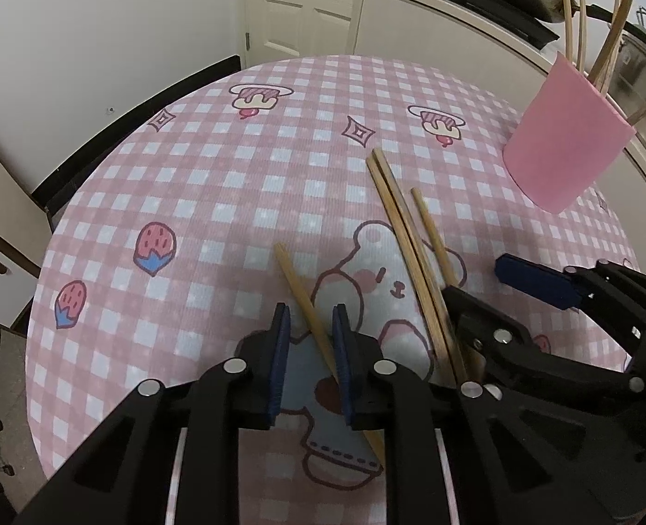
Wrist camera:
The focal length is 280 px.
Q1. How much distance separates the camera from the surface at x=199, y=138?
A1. 170 mm

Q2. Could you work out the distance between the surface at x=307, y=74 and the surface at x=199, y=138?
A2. 120 mm

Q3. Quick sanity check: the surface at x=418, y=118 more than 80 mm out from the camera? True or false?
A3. True

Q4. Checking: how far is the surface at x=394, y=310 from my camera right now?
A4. 134 mm

